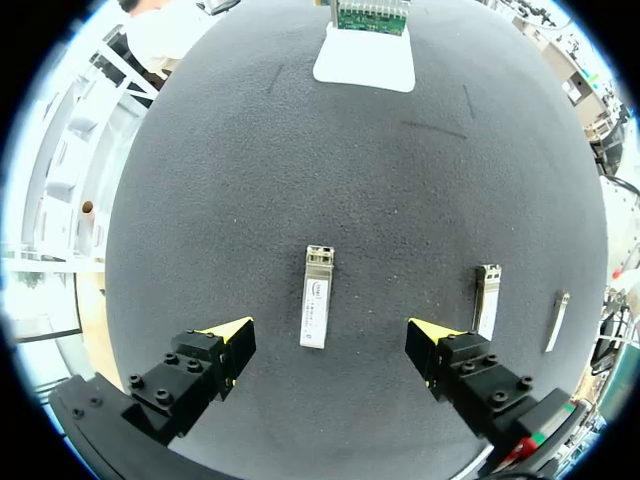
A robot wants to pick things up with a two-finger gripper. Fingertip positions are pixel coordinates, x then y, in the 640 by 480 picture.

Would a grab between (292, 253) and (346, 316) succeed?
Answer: No

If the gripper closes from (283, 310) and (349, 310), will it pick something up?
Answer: Yes

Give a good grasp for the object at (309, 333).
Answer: [[285, 295], [350, 302]]

